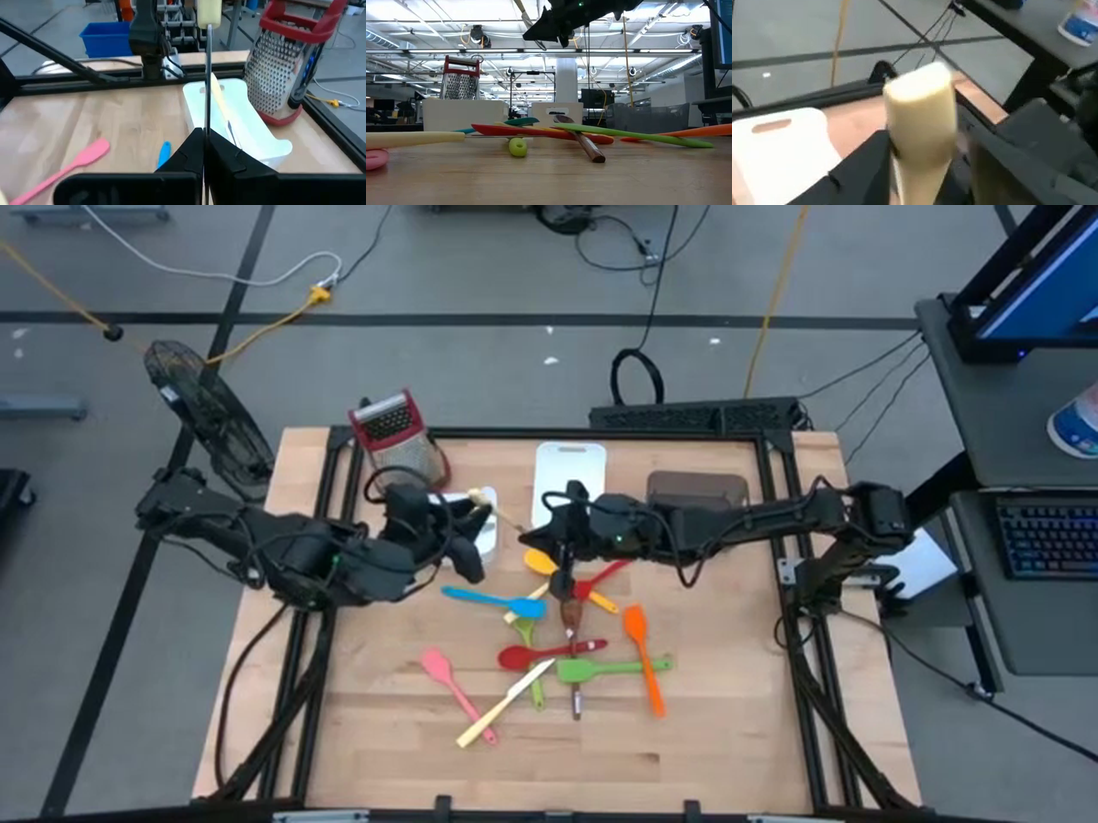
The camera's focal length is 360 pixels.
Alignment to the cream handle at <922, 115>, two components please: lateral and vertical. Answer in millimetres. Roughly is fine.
left: 3, up: 15
